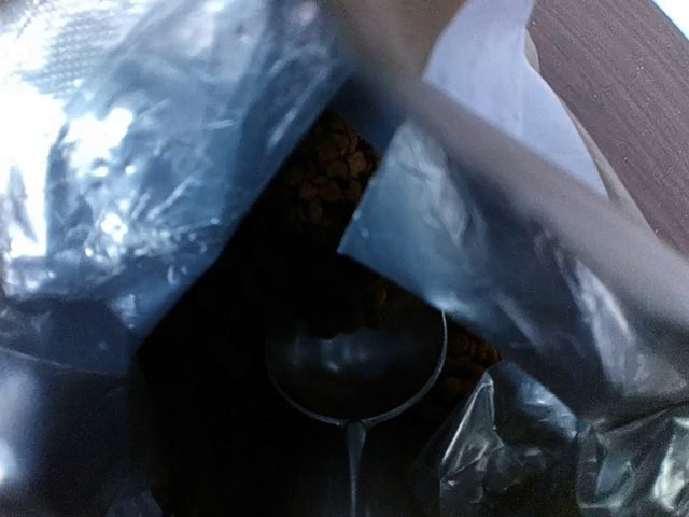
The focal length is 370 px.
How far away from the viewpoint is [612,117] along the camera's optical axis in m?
0.279

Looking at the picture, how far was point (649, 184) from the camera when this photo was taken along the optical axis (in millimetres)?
277

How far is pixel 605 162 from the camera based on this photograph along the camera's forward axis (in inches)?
10.94

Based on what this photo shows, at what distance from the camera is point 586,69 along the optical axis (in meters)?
0.280

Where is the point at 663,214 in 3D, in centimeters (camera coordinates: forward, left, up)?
(27.6, -32.1, 4.2)

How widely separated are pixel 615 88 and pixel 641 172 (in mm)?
90

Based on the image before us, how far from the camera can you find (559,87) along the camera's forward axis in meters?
0.280

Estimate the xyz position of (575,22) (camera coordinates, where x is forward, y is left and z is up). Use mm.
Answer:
(280, -239, 248)

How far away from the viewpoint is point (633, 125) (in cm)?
27.8

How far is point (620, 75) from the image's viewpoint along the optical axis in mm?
279

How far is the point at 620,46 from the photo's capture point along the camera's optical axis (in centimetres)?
27.9

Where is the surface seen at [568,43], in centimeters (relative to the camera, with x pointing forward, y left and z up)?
(28.0, -22.2, 21.5)

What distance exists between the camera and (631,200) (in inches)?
10.91
